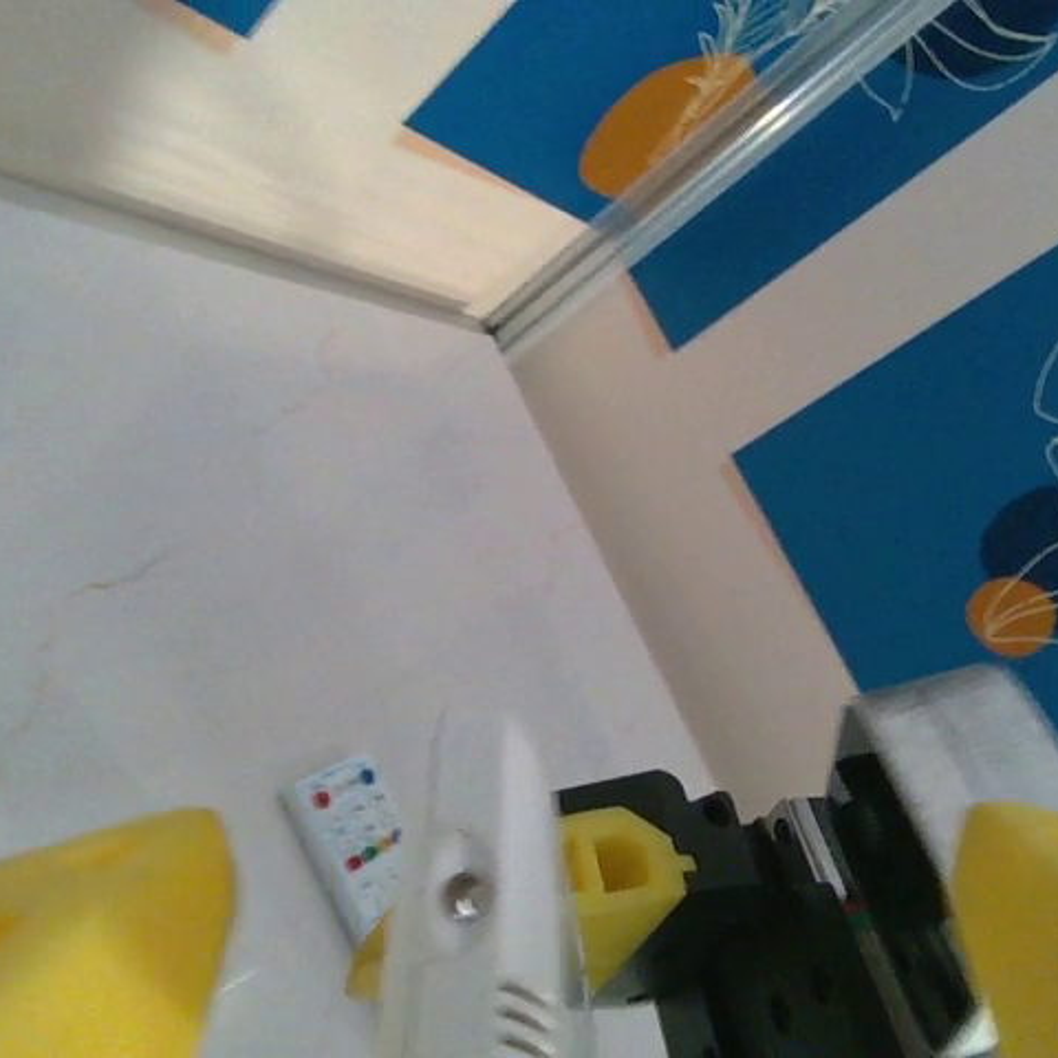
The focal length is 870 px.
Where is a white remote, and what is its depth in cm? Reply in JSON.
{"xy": [340, 805], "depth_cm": 40.6}
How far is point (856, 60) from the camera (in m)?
0.703
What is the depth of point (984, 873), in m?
0.088
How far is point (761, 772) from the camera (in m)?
0.761
